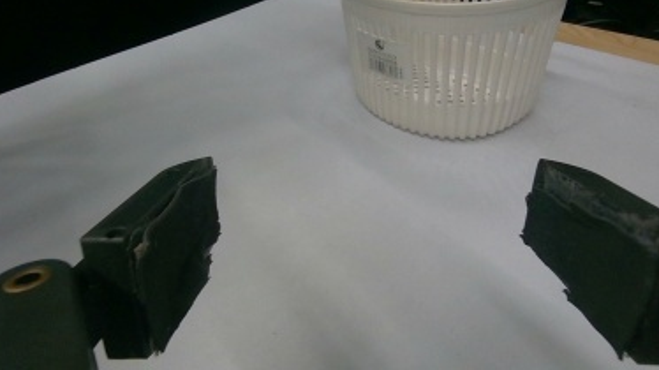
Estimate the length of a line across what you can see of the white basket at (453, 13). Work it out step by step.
Real size: about 13.3 cm
Edge pixels: (349, 43), (550, 43)
Apparent size = 550 - 349 = 201 px
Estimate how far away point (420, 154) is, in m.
0.272
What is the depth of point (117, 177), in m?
0.295
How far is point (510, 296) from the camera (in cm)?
18.4
